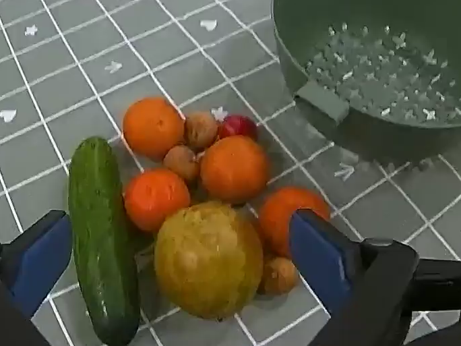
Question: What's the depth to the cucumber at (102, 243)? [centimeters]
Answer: Approx. 29 centimeters

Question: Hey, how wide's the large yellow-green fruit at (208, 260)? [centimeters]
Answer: Approx. 6 centimeters

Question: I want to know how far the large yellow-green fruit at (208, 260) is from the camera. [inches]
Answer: Approx. 10 inches

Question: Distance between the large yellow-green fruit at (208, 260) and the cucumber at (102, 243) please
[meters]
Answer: Approx. 0.07 meters

